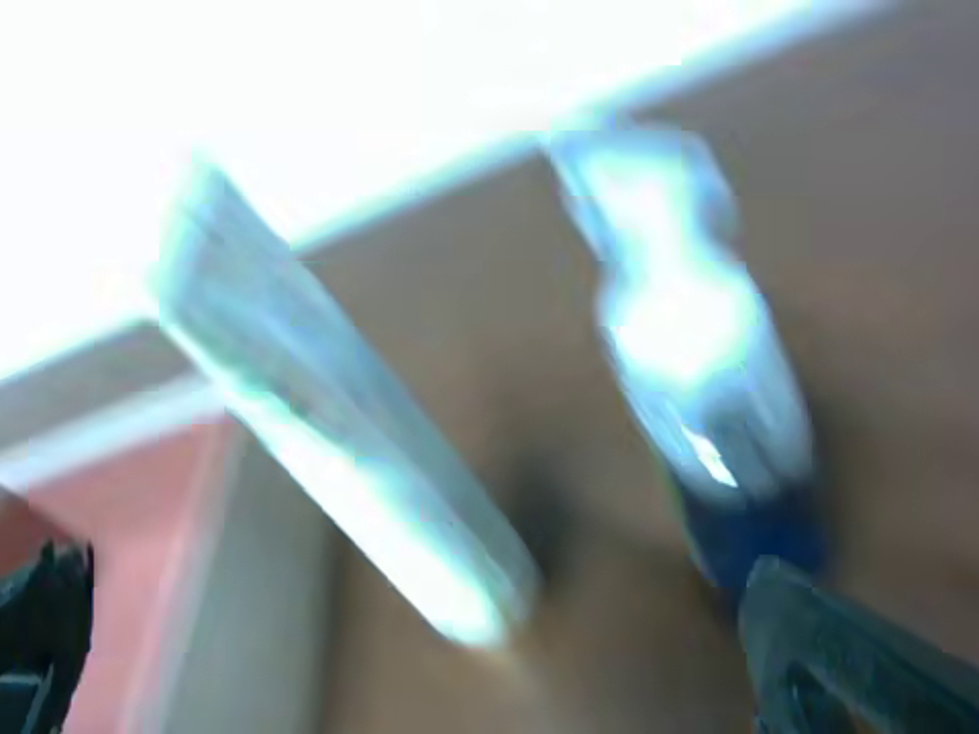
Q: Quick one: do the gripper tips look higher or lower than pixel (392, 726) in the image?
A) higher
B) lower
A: A)
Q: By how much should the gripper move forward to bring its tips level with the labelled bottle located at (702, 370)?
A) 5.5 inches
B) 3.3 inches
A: B)
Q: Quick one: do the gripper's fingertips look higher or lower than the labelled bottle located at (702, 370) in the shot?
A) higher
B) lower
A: B)
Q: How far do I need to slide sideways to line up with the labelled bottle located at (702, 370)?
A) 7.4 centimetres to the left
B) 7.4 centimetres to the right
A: B)
